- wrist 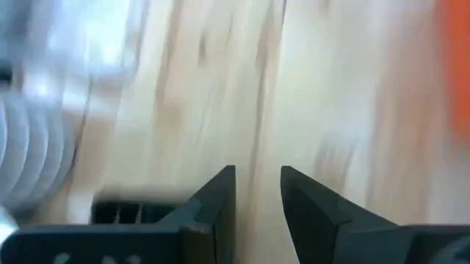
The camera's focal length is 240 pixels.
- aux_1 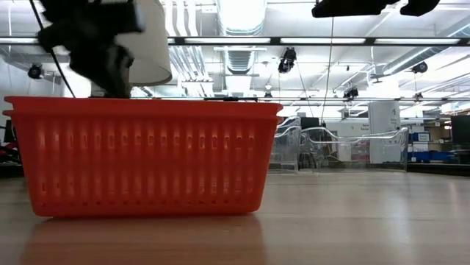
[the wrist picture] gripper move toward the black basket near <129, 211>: 0.10 m left / 0.07 m down / 0.06 m forward
